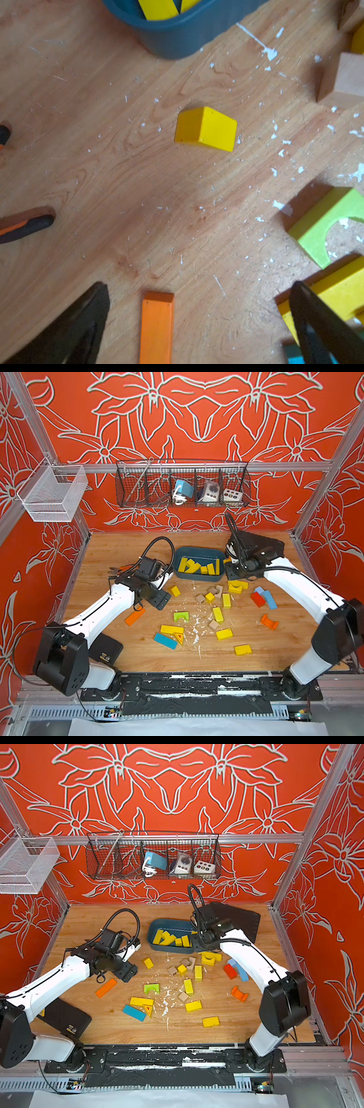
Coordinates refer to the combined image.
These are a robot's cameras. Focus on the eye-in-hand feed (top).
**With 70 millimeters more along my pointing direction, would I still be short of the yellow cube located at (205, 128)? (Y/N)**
Y.

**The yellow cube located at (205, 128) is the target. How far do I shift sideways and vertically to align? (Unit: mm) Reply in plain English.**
To line the gripper up with the yellow cube located at (205, 128), it should move 7 millimeters to the right and 43 millimeters up.

